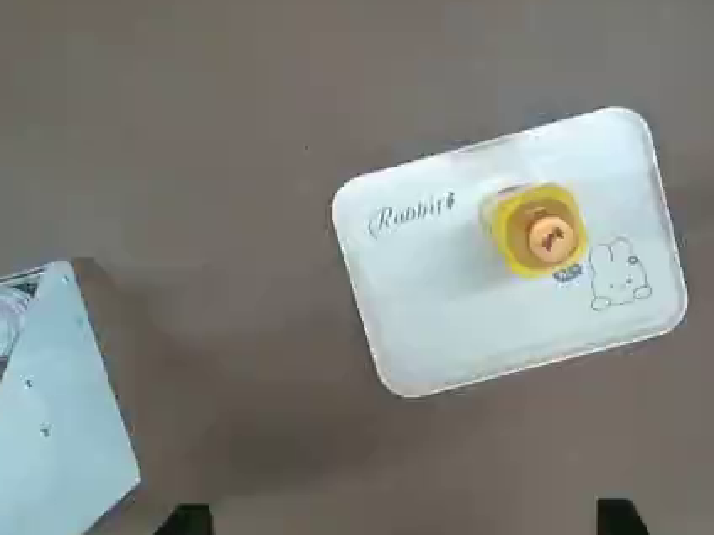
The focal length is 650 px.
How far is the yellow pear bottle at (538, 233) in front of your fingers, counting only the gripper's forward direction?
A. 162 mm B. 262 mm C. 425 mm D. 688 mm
B.
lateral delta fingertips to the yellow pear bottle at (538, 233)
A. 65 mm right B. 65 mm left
A.
